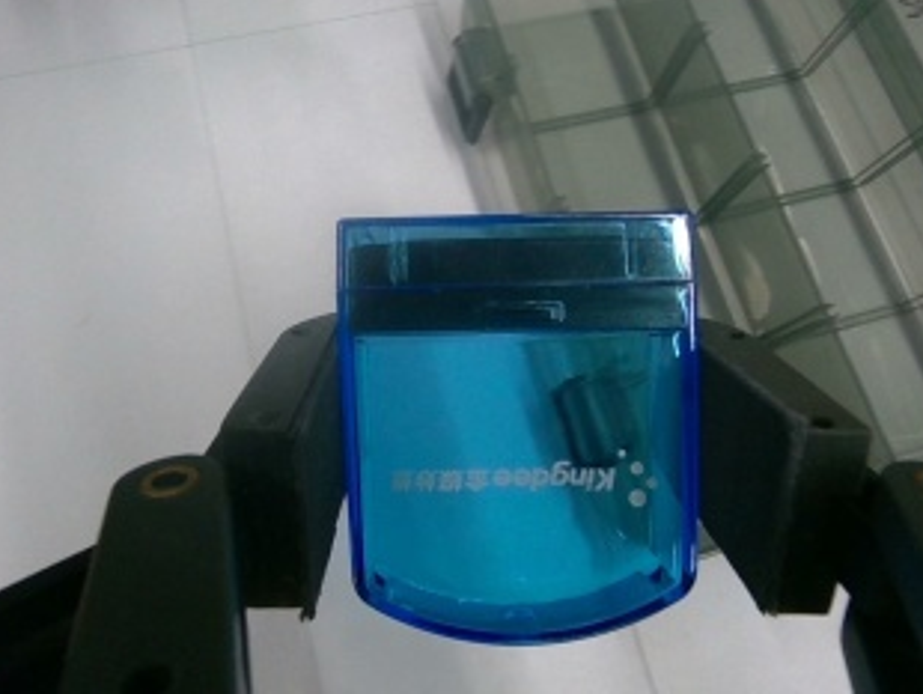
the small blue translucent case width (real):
4 cm
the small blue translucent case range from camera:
8 cm
